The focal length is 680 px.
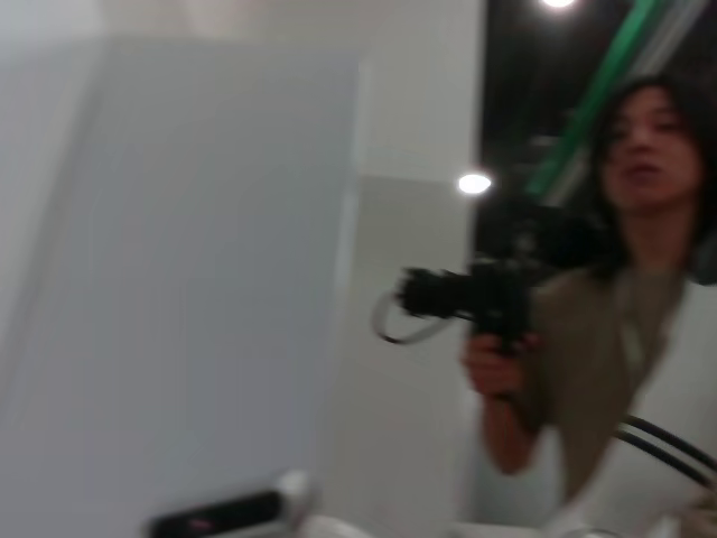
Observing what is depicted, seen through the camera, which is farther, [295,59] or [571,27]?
[571,27]

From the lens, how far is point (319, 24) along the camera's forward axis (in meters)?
2.27

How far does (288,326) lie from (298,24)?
1.67 meters

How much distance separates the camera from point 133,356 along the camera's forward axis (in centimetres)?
83.6

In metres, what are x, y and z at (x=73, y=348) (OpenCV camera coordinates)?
(-0.338, 0.093, 0.838)

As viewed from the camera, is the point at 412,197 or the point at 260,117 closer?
the point at 260,117

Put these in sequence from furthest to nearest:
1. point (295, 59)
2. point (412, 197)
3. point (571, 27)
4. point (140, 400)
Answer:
point (571, 27), point (412, 197), point (295, 59), point (140, 400)

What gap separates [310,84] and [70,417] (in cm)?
56.4

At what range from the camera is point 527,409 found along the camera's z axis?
100.0 centimetres

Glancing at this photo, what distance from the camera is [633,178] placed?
37.31 inches

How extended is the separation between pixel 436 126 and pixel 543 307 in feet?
3.79

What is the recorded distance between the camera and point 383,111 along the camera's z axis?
83.17 inches

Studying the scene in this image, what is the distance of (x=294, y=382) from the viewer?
0.83 meters

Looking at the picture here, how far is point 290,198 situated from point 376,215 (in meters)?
1.04

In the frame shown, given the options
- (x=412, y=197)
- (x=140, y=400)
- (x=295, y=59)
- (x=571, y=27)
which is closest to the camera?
(x=140, y=400)

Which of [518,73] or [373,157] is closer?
[373,157]

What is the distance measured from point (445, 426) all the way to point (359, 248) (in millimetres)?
548

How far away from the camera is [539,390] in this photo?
1010mm

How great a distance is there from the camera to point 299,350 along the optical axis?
0.84m

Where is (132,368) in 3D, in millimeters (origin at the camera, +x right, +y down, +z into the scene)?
(-264, 116, 829)

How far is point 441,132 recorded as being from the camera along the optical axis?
2072mm

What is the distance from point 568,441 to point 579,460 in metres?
0.03

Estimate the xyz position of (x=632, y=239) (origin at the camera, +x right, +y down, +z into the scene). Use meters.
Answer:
(0.401, -0.047, 0.981)
